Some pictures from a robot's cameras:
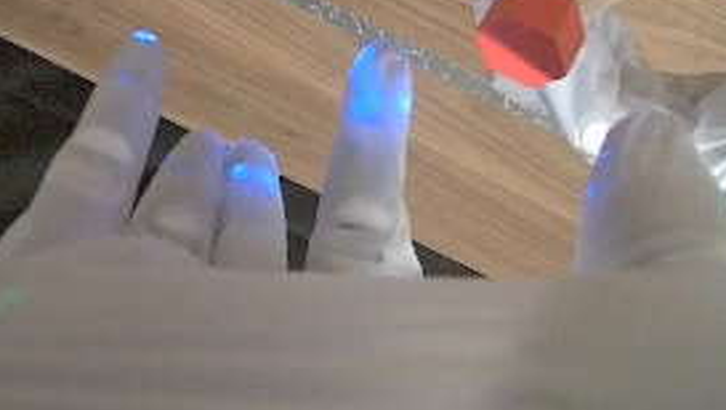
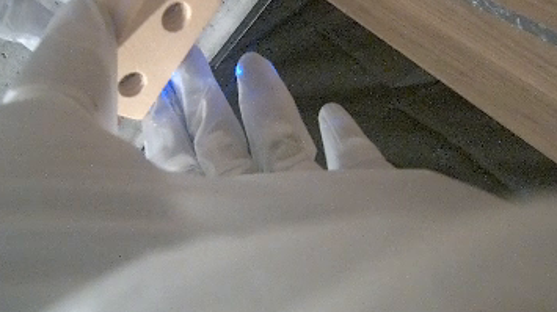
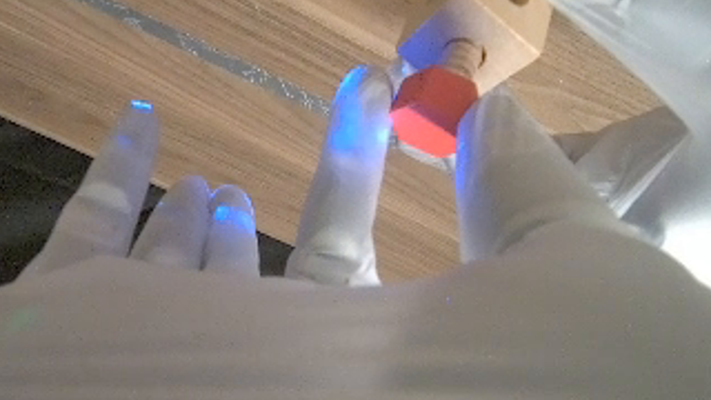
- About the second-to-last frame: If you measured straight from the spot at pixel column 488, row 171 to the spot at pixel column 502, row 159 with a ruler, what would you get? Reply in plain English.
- Estimated: 0.021 meters.
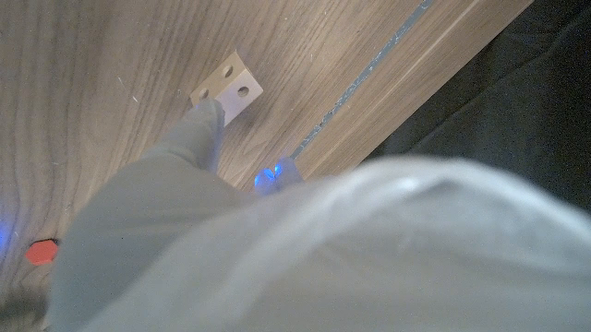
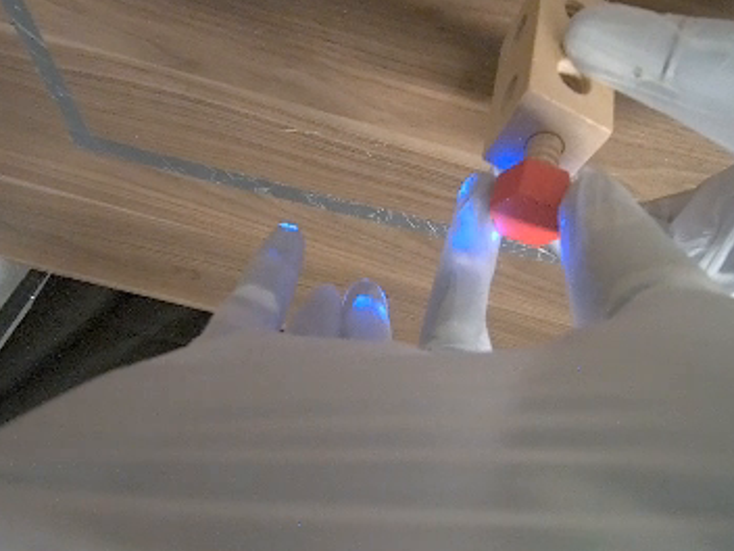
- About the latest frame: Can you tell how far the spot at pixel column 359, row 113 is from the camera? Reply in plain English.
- About 0.350 meters.
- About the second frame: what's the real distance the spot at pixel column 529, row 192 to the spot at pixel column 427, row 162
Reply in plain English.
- 0.114 meters or so.
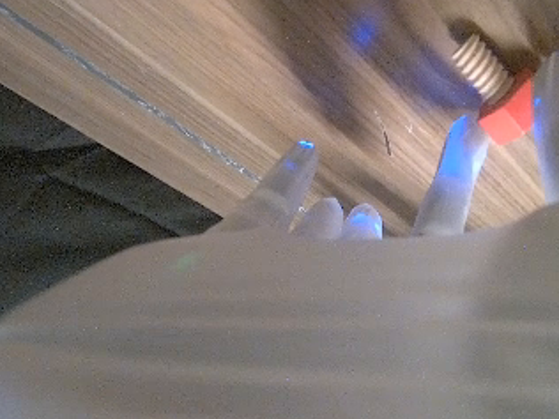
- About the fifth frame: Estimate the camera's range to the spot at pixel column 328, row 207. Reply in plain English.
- The spot at pixel column 328, row 207 sits about 0.433 meters away.
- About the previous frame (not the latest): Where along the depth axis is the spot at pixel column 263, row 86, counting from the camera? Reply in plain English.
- It's about 0.352 meters away.
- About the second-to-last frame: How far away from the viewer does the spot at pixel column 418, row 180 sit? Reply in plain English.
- Around 0.383 meters.
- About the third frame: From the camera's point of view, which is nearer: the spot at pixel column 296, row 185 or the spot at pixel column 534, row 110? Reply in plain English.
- the spot at pixel column 534, row 110
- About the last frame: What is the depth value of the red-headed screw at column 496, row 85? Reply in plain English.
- Depth: 0.128 meters.
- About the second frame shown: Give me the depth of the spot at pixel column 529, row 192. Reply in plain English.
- Depth: 0.471 meters.
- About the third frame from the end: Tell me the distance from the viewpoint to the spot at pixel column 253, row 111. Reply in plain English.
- I'd say 0.251 meters.
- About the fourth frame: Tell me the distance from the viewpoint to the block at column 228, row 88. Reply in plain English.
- I'd estimate 0.181 meters.
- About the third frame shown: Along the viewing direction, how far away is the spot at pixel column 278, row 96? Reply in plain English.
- I'd say 0.429 meters.
